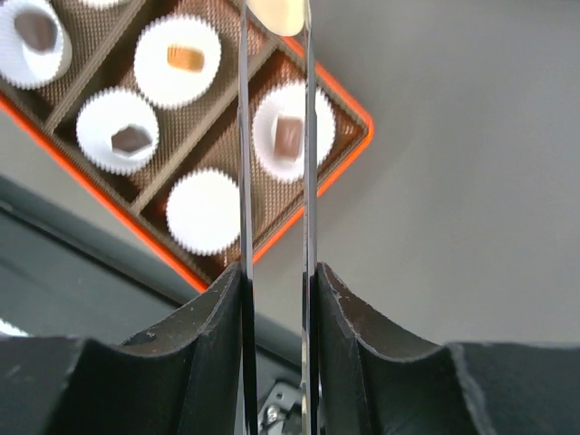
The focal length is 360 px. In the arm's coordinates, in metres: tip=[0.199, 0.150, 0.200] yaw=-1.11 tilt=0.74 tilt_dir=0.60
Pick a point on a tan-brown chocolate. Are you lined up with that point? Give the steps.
Tan-brown chocolate: at (182, 58)
Where the gripper would land if lowered vertically: (309, 213)
Error right in the picture: about -0.109 m
Error up in the picture: about 0.134 m
Picture right, in the arm's axes = (cos(yaw), sin(yaw)) = (cos(-1.11), sin(-1.11)) = (0.445, -0.896)
Picture up, in the arm's axes = (-sin(yaw), cos(yaw)) = (0.896, 0.445)
Move = error right * picture right + error up * picture up = -0.109 * (0.445, -0.896) + 0.134 * (0.896, 0.445) = (0.072, 0.157) m
New position = tip + move = (0.199, 0.150) + (0.072, 0.157) = (0.271, 0.307) m
Distance to move = sqrt(0.072^2 + 0.157^2) = 0.173 m
Lined up (within 0.02 m)? 0.173 >= 0.02, so no
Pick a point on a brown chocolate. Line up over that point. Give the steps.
Brown chocolate: at (34, 26)
Where the gripper would land if lowered vertically: (309, 213)
Error right in the picture: about -0.245 m
Error up in the picture: about 0.164 m
Picture right, in the arm's axes = (cos(yaw), sin(yaw)) = (cos(-1.11), sin(-1.11)) = (0.445, -0.896)
Picture up, in the arm's axes = (-sin(yaw), cos(yaw)) = (0.896, 0.445)
Move = error right * picture right + error up * picture up = -0.245 * (0.445, -0.896) + 0.164 * (0.896, 0.445) = (0.038, 0.292) m
New position = tip + move = (0.199, 0.150) + (0.038, 0.292) = (0.237, 0.442) m
Distance to move = sqrt(0.038^2 + 0.292^2) = 0.294 m
Already lined up (within 0.02 m)? 0.294 >= 0.02, so no
